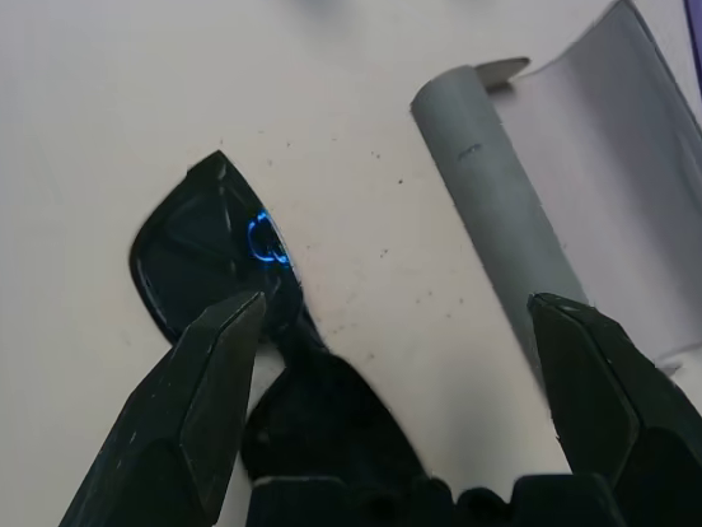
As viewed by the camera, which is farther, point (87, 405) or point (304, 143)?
point (304, 143)

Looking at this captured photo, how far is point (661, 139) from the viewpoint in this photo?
20.6cm

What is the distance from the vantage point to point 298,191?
0.638 ft

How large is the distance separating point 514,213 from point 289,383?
107 millimetres

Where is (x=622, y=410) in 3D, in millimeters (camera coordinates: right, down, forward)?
(44, 24, 81)

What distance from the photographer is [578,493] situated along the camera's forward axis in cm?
6.0

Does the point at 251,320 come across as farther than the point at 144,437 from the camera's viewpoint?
Yes

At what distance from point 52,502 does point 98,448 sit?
0.063 ft

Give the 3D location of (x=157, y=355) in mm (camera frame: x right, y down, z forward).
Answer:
(-65, 31, 167)

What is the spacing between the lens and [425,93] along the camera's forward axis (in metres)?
0.206

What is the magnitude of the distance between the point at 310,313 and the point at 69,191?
0.094 meters

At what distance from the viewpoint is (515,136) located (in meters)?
0.228

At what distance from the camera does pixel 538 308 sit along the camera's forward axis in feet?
0.378

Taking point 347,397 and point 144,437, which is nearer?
point 144,437

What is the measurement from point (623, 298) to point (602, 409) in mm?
158

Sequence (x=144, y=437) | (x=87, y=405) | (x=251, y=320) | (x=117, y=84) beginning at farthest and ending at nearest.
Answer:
(x=117, y=84) > (x=87, y=405) > (x=251, y=320) > (x=144, y=437)

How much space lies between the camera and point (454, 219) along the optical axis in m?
0.212

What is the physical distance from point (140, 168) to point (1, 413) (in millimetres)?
91

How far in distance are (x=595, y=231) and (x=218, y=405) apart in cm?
19.8

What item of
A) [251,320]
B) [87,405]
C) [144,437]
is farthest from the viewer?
[87,405]

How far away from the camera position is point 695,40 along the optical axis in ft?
0.912

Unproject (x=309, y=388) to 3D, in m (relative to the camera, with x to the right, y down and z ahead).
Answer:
(-0.014, 0.043, 0.172)

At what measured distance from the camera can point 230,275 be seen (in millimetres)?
170
